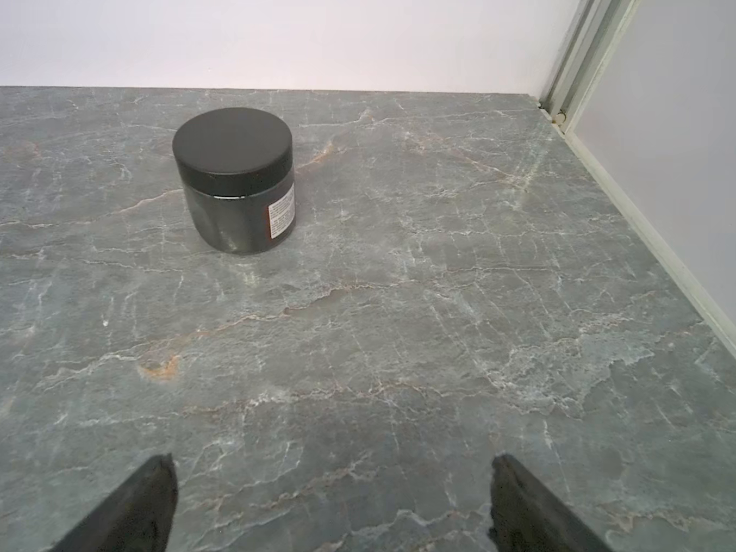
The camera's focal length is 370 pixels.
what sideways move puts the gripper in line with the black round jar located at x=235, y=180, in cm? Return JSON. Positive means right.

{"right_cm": -5.1}

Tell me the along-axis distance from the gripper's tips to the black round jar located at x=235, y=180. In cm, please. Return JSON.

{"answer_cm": 13.3}

